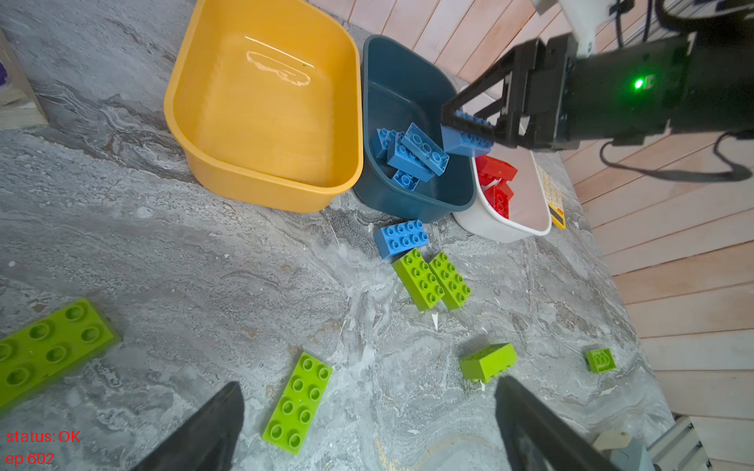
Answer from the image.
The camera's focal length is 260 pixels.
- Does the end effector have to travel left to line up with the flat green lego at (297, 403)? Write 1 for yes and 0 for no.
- 1
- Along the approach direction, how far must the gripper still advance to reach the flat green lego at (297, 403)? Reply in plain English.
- Around 7.6 centimeters forward.
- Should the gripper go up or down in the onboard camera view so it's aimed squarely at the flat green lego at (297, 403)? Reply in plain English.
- Down in the wrist-cam view.
